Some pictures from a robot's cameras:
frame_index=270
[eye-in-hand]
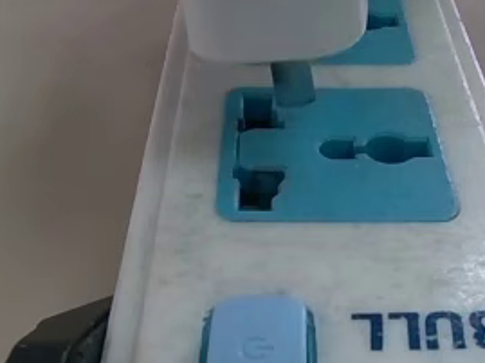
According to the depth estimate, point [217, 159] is 107 millimetres from the camera.
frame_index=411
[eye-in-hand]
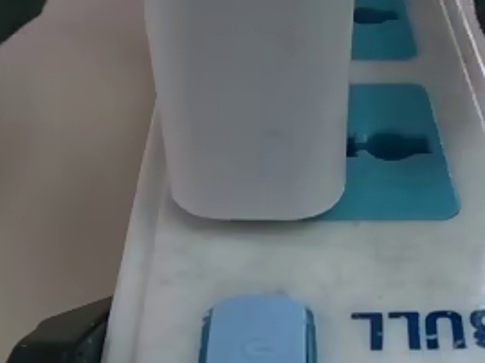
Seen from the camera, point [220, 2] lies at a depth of 78 millimetres.
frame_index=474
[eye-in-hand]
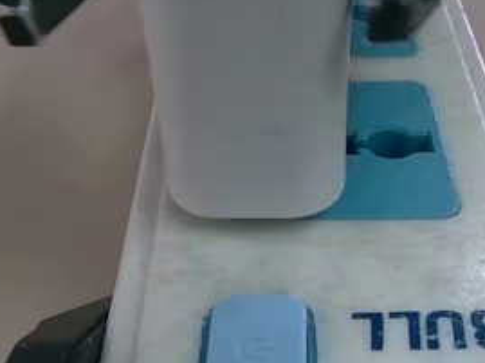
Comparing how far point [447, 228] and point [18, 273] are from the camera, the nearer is point [447, 228].
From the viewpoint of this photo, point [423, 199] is 97 millimetres away.
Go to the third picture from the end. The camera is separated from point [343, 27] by 90 millimetres.
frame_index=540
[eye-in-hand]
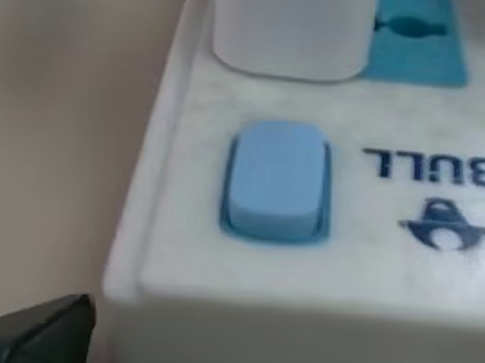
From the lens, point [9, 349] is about 75 millimetres away.
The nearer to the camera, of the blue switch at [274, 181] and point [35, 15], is the blue switch at [274, 181].
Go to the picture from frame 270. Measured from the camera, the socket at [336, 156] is 112 millimetres away.
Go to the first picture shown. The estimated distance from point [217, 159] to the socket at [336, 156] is 19 millimetres.
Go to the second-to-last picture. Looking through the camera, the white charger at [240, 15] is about 77 millimetres away.
